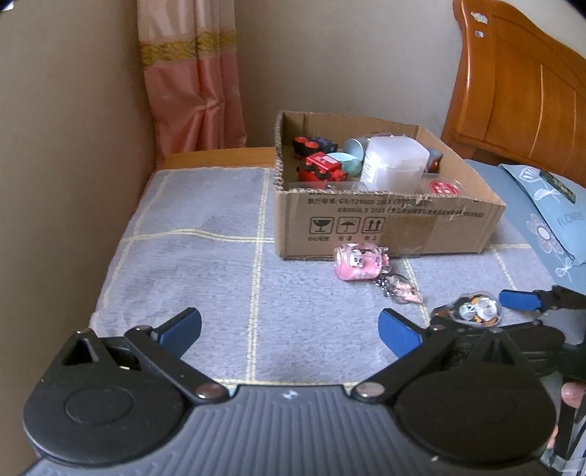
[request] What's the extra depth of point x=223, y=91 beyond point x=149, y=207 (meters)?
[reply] 0.309 meters
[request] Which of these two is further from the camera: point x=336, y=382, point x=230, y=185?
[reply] point x=230, y=185
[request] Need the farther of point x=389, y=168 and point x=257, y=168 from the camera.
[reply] point x=257, y=168
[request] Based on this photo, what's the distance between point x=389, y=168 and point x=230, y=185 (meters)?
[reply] 0.202 meters
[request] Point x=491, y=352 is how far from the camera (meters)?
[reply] 0.071 meters
